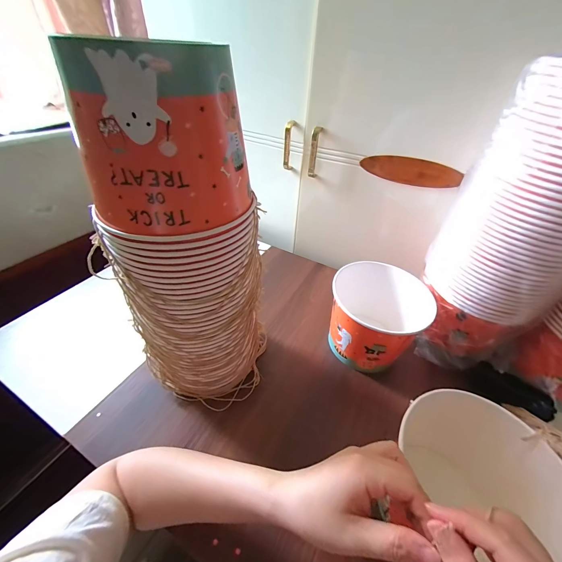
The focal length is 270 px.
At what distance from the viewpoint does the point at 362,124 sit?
94.5 centimetres

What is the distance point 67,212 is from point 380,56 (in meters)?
1.056

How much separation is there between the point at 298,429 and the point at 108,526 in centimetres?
25.6

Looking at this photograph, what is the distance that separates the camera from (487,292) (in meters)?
0.380

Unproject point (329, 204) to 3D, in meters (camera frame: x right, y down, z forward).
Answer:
(0.137, -0.214, 0.742)

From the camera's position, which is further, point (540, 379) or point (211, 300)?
point (540, 379)

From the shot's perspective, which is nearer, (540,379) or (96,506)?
(96,506)

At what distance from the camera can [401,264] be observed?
0.903 meters

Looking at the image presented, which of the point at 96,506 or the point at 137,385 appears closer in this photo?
the point at 96,506

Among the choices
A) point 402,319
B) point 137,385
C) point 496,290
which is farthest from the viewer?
point 402,319

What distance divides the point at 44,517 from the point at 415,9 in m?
1.204

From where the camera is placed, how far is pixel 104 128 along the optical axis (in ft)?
0.635

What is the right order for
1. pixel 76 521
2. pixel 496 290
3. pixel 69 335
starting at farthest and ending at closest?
pixel 69 335, pixel 496 290, pixel 76 521

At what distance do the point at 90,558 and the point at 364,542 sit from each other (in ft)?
0.668

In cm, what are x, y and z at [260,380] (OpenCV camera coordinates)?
(-3.4, 16.8, 44.7)

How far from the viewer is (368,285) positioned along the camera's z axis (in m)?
0.497

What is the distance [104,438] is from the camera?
1.212ft

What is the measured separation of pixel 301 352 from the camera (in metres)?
0.498

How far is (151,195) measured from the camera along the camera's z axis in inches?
8.64

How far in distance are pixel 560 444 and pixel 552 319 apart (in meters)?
0.171

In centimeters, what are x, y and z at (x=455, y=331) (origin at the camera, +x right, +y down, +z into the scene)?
(29.8, 8.7, 45.3)

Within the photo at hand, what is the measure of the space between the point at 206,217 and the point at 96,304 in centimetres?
73.8

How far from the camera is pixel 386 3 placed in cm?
71.5
